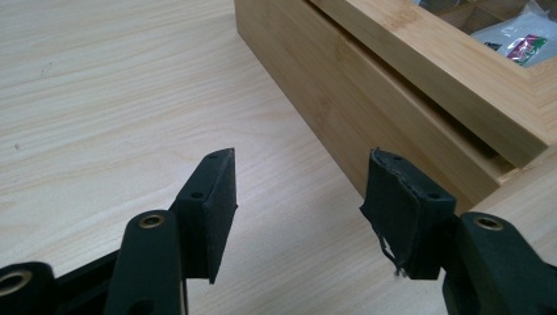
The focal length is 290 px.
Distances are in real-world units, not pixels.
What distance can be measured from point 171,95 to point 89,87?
65 millimetres

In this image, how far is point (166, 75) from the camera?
22.6 cm

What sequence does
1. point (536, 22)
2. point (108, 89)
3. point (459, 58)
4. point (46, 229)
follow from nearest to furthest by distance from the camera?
1. point (459, 58)
2. point (536, 22)
3. point (46, 229)
4. point (108, 89)

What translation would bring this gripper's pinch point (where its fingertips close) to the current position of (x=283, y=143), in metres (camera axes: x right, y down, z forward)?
(-0.007, -0.017, 0.074)

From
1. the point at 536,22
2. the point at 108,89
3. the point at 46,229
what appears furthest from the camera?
the point at 108,89

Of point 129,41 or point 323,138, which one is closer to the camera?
point 323,138

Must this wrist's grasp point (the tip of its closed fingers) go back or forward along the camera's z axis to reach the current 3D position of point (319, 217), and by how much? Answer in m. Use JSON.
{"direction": "forward", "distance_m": 0.045}

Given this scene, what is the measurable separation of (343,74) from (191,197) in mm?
99

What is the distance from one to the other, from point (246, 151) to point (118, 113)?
0.098 meters

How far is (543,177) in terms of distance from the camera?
6.88 inches

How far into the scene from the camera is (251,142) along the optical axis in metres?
0.188

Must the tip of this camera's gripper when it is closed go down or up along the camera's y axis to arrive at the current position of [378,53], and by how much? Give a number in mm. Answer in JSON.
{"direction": "up", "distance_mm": 50}

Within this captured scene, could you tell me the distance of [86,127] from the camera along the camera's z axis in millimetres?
193

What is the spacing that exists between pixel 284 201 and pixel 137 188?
87 millimetres

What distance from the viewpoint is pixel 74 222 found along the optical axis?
15.4cm

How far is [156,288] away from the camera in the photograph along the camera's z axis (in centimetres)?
5.0

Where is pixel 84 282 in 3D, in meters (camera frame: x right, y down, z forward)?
(-0.042, 0.027, 0.061)

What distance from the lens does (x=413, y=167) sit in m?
0.089

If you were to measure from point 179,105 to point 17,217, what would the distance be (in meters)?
0.112

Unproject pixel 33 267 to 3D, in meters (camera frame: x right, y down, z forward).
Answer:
(-0.048, 0.021, 0.055)

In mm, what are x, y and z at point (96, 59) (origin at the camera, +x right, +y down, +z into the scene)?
(-152, -82, 236)

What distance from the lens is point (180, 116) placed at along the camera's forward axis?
0.201 metres

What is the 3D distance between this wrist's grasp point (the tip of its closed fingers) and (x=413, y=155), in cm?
4.6

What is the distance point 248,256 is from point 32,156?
6.01 inches

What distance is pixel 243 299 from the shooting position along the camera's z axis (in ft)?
0.439

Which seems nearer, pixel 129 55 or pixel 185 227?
pixel 185 227
